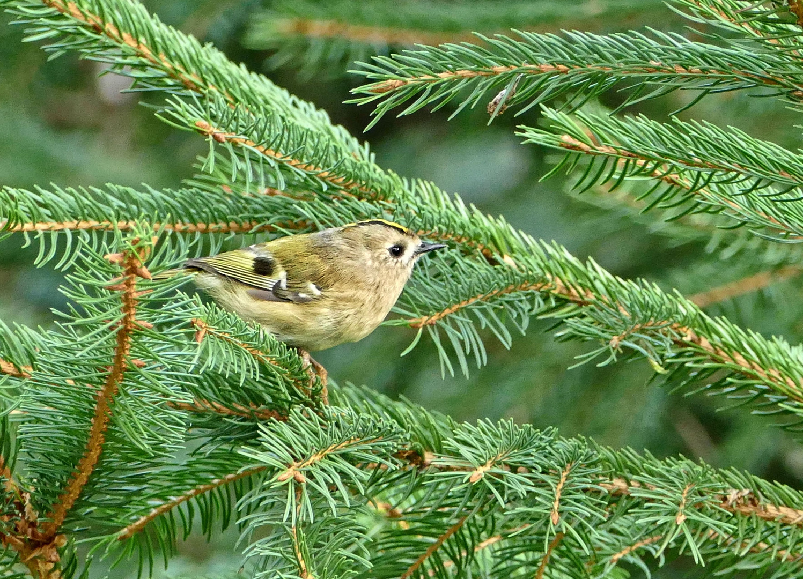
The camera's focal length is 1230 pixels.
Please tell me the depth of the goldcrest bird near column 317, row 282 as seen from the camera.
[a] 74.3cm
[b] 148.3cm
[c] 37.2cm
[d] 18.6cm
c
distance from camera to the spot at pixel column 6, row 219?
[a] 13.6cm
[b] 27.1cm
b
Distance of the spot at pixel column 648, row 60 from the lens?
[a] 39.4cm
[b] 24.7cm
b
I'd like to know the distance between the spot at pixel column 316, row 475 and the goldcrest bird near column 317, row 282.
[a] 13.5cm
[b] 7.6cm
a
So is the spot at pixel column 719, row 73 further from the camera than 40cm, would you say?
[a] No
[b] Yes
a
